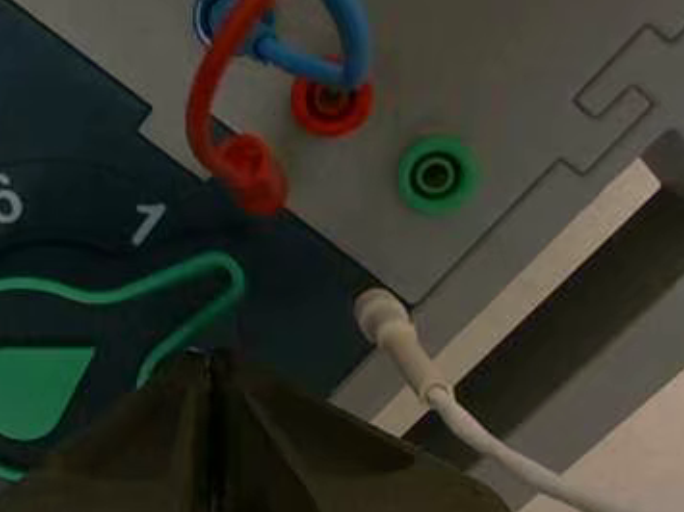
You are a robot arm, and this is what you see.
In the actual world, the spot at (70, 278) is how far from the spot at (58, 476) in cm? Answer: about 6.0cm
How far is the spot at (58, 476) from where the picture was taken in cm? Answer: about 8.5cm
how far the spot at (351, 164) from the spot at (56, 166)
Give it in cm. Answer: about 5.5cm
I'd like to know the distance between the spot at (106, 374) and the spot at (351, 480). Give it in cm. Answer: about 6.8cm
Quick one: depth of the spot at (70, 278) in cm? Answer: about 13.9cm
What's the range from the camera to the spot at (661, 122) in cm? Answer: about 15.4cm
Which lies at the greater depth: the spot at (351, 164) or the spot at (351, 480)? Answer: the spot at (351, 164)
